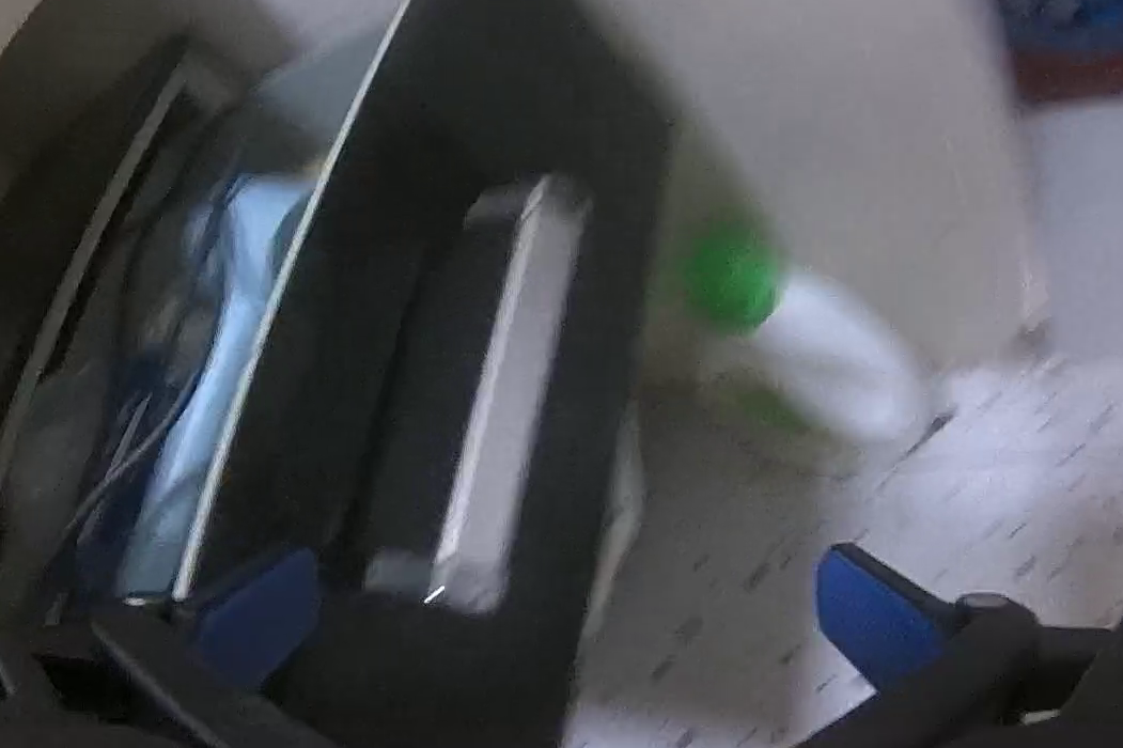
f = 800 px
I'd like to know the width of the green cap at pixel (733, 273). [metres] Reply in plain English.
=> It measures about 0.073 m.
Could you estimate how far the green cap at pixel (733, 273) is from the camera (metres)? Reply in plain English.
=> I'd say 0.512 m.
